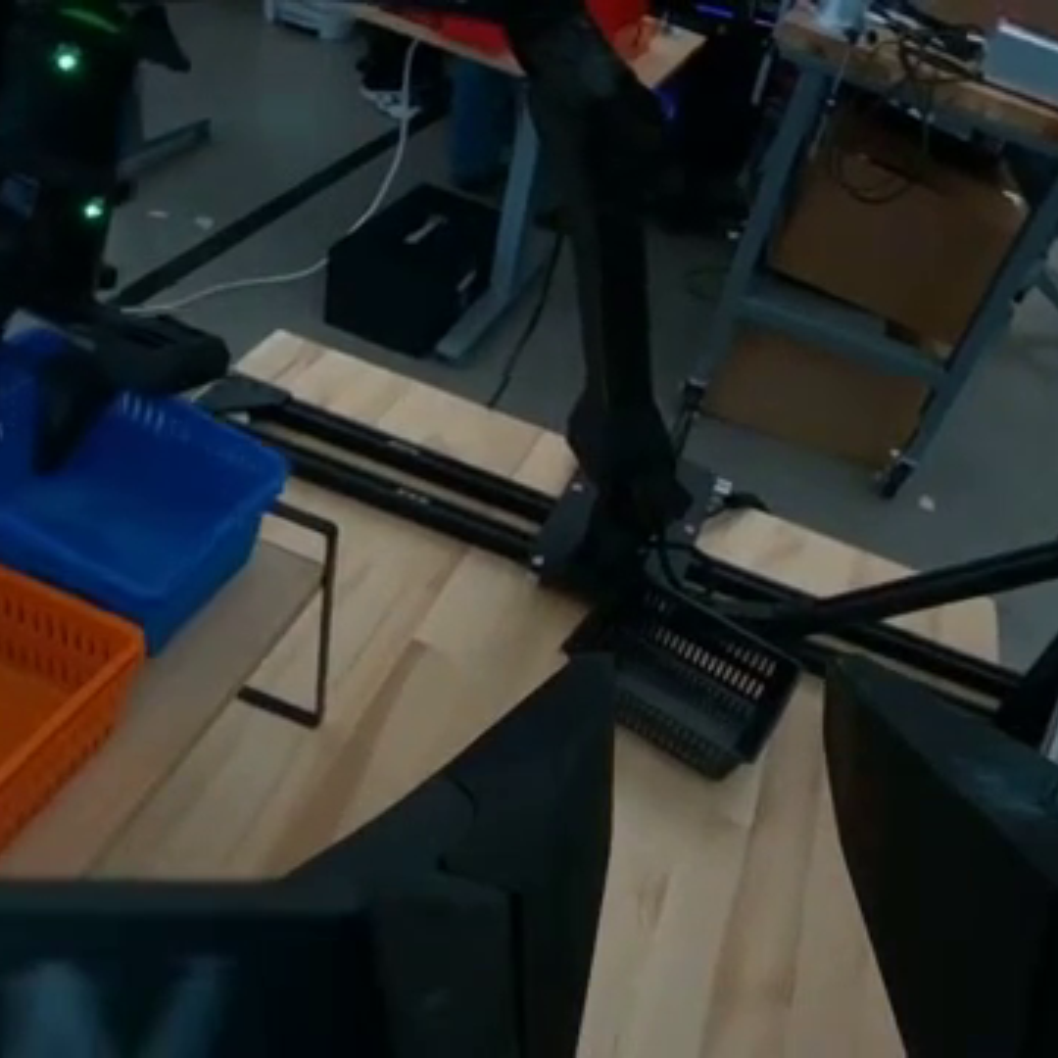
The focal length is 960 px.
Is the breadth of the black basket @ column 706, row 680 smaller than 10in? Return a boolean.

True

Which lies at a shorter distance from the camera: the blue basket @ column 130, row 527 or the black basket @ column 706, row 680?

The blue basket.

